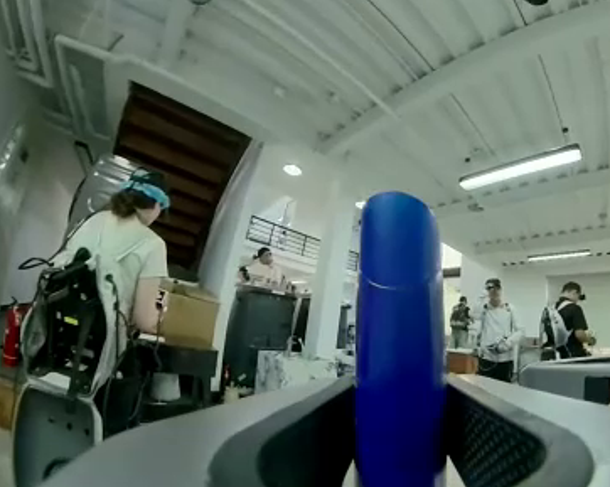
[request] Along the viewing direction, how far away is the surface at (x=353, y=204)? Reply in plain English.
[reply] The distance between the lens and the surface at (x=353, y=204) is 279 cm.
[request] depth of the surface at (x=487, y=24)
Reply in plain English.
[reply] The photo places the surface at (x=487, y=24) at a depth of 102 cm.
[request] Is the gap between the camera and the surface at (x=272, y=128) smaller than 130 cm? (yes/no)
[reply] no
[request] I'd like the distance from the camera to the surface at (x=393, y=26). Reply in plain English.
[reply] From the viewpoint of this photo, the surface at (x=393, y=26) is 132 cm away.
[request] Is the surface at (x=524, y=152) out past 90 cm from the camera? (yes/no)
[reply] yes
